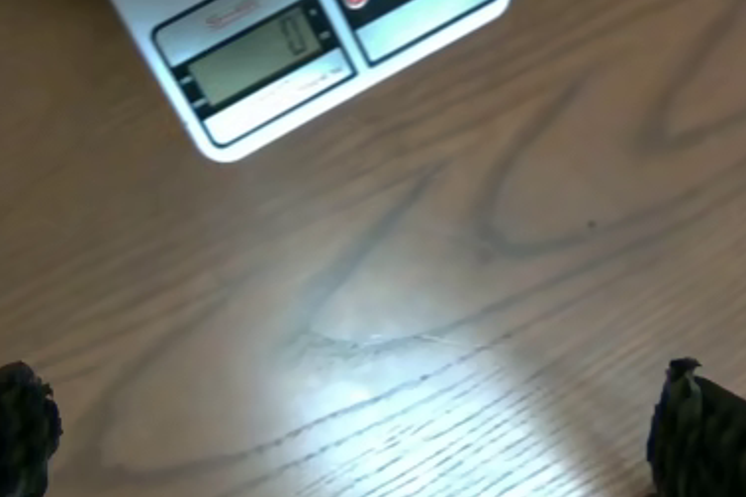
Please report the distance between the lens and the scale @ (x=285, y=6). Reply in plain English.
The camera is 26.5 cm from the scale.
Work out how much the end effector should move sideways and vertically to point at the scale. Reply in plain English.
3.0 cm left and 2.1 cm up to line up with the scale.
